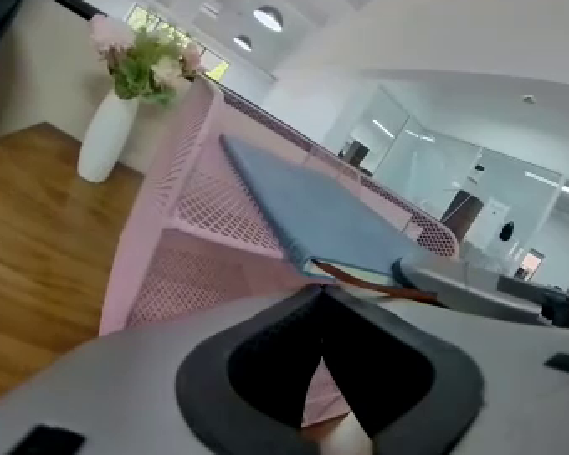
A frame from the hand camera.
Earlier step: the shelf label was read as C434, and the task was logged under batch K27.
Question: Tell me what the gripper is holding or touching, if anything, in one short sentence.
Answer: The gripper seems to be holding the end of the blue notebook on the right.

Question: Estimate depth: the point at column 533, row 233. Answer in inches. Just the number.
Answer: 83.5

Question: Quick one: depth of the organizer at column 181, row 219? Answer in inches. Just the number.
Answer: 3.6

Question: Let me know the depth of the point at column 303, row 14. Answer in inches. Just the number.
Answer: 155.2

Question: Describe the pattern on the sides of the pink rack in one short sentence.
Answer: The pink rack has a mesh pattern of small holes.

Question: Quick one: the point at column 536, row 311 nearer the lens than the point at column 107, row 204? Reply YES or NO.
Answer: YES.

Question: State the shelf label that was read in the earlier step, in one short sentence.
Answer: The shelf label was read as C434.

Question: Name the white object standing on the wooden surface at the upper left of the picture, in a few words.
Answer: A white vase with flowers

